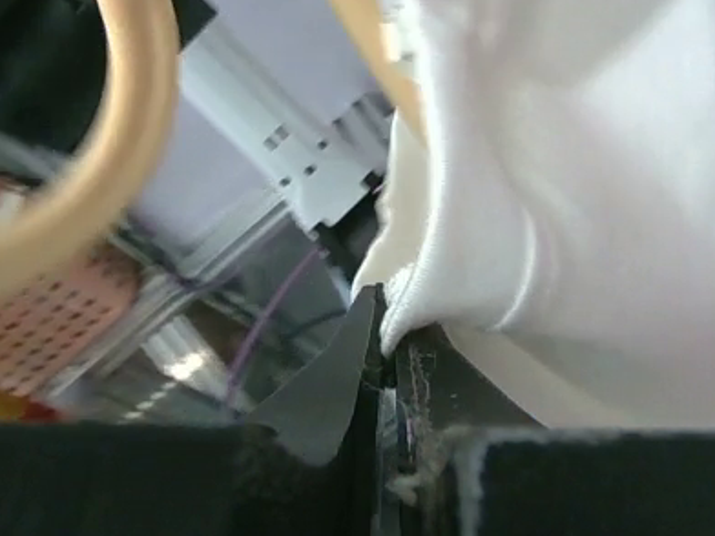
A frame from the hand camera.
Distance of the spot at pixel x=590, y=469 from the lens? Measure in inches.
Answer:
1.3
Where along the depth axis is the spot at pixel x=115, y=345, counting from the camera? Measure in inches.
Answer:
33.6
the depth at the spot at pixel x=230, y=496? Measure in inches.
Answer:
1.3
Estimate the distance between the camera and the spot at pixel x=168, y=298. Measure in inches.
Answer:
32.9
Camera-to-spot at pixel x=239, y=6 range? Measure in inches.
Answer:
27.5
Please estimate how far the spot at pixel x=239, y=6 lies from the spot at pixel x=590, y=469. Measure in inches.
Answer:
28.7
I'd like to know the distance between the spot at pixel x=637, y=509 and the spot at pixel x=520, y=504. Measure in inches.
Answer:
0.2
